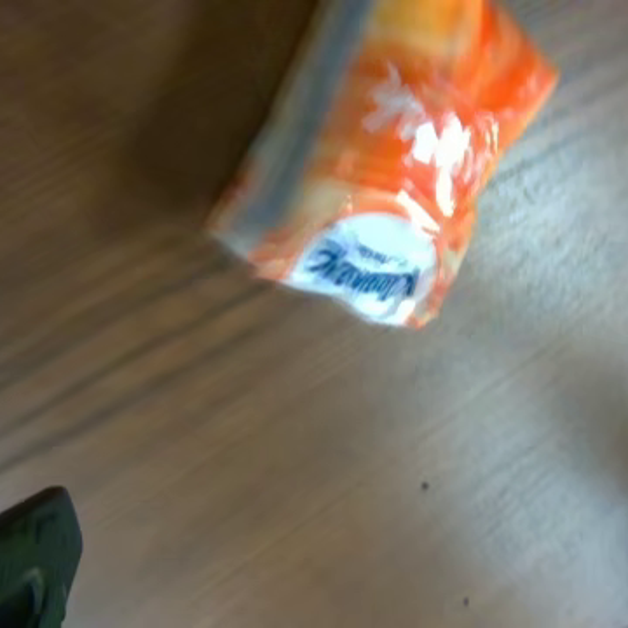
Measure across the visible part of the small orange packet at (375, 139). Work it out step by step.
Physical size ~ 5.1 cm
Edges: (282, 91), (479, 192)
Apparent size = sqrt((479 - 282)**2 + (192 - 91)**2) = 221 px
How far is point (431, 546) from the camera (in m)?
0.218
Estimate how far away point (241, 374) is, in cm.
15.6
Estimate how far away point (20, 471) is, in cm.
13.8
